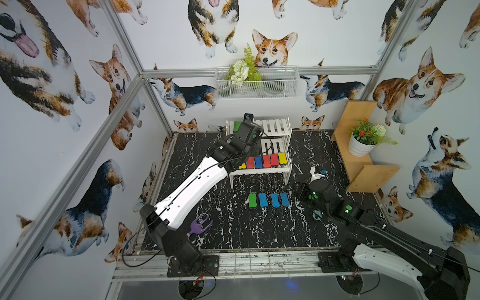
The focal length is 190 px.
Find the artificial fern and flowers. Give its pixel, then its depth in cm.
(241, 71), 80.7 cm
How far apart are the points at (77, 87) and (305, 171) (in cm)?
101.7
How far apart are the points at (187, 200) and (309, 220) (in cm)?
63.8
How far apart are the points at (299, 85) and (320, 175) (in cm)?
53.5
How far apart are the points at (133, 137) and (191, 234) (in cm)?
51.0
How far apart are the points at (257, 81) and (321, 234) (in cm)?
74.9
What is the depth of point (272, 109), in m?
1.142
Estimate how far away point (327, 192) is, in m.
0.565
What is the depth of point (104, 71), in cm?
71.0
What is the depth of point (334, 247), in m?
0.805
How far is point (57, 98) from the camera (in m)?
0.530
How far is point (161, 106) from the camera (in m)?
1.112
